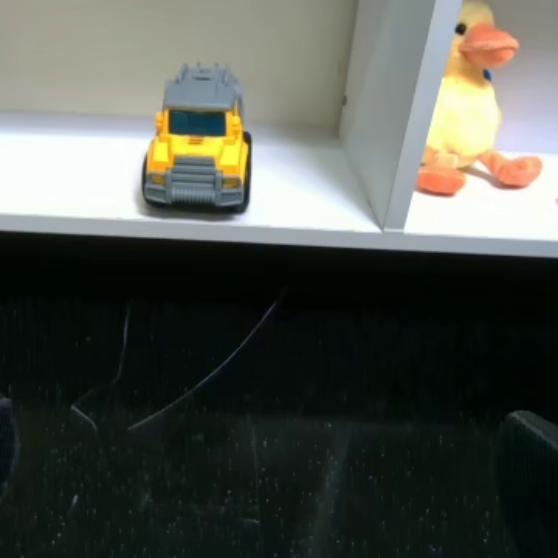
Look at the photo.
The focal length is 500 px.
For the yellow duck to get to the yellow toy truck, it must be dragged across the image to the left.
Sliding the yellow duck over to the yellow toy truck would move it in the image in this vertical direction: down.
